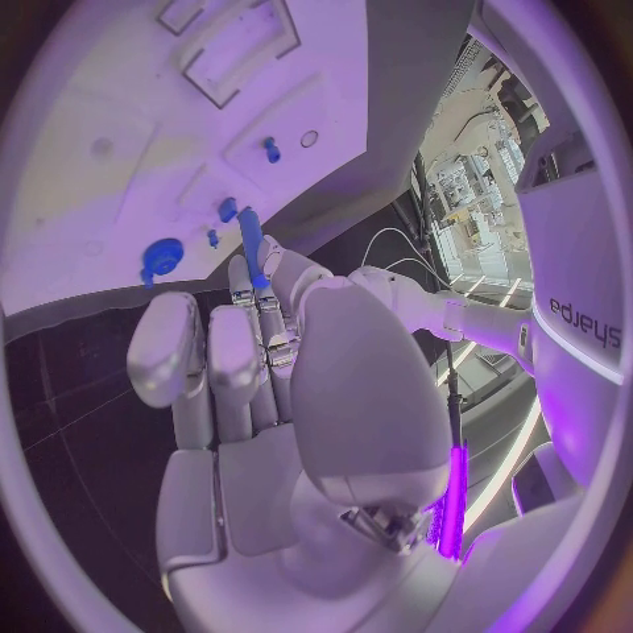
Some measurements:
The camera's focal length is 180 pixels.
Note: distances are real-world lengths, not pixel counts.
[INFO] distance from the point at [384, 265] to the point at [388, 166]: 0.363 m
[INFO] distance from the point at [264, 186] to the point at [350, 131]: 0.132 m
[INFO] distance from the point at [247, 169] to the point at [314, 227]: 0.318 m
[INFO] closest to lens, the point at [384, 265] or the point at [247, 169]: The point at [247, 169]
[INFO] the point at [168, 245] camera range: 0.187 m
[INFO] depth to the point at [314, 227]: 0.469 m
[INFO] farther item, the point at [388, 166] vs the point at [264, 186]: The point at [388, 166]
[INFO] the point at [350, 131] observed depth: 0.186 m
